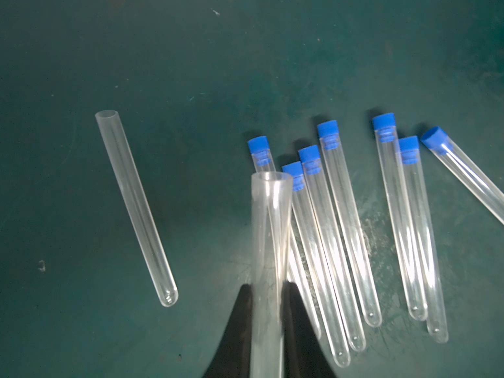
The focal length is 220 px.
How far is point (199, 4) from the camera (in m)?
0.172
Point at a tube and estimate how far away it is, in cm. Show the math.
Position in the image: (108, 119)
Endpoints: (105, 110), (170, 305)
Size in the image = sqrt((170 - 105)^2 + (305 - 110)^2) = 206 px
Real size: about 15.2 cm
Distance from the camera = focal length * real size / size in the image = 220 * 15.2 / 206 = 16.2 cm
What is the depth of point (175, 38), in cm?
17.1
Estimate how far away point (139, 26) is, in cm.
17.0
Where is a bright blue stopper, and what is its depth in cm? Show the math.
Position in the image: (436, 138)
Endpoints: (427, 131), (446, 150)
Size in the image = sqrt((446 - 427)^2 + (150 - 131)^2) = 27 px
Real size: about 2.1 cm
Distance from the camera = focal length * real size / size in the image = 220 * 2.1 / 27 = 17.1 cm
